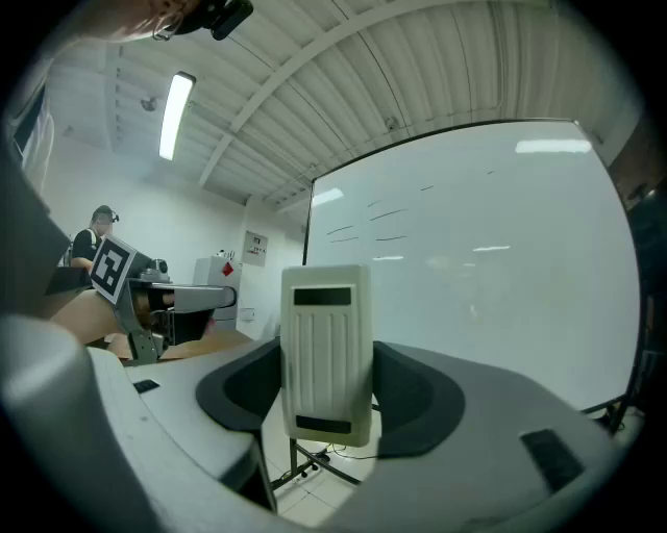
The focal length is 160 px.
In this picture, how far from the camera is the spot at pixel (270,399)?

about 80 mm

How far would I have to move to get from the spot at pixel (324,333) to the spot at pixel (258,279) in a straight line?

about 2507 mm

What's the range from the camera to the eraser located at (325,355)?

about 91 mm

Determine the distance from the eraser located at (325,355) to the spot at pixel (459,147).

about 504 mm

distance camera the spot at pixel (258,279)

about 2306 mm

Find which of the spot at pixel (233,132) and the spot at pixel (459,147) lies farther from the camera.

the spot at pixel (233,132)

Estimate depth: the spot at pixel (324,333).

about 92 mm

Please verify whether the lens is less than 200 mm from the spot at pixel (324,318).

yes

